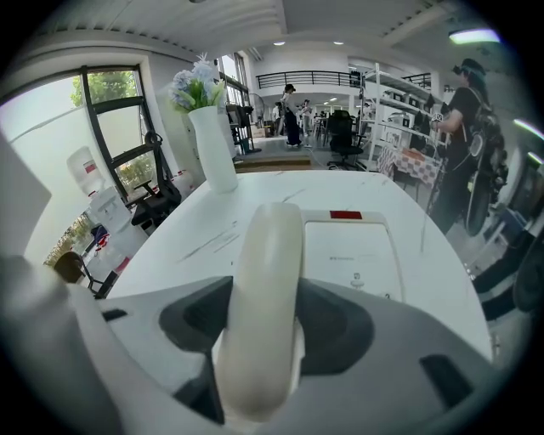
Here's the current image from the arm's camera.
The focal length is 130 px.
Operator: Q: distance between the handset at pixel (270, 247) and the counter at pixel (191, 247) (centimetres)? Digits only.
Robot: 18.8
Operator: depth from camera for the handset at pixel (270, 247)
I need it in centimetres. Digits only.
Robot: 11.1
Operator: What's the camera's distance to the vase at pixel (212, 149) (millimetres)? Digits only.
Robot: 309
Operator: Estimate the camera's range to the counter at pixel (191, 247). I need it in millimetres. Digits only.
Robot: 224
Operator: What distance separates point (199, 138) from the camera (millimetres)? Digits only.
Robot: 291
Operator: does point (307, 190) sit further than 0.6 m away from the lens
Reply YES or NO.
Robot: NO
